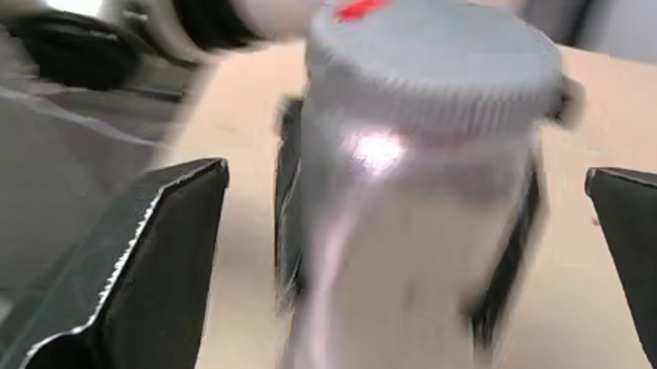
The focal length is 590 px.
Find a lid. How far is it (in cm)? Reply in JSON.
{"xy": [399, 86], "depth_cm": 8.7}
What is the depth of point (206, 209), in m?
0.092
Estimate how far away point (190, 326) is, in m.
0.082
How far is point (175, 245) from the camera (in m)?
0.076
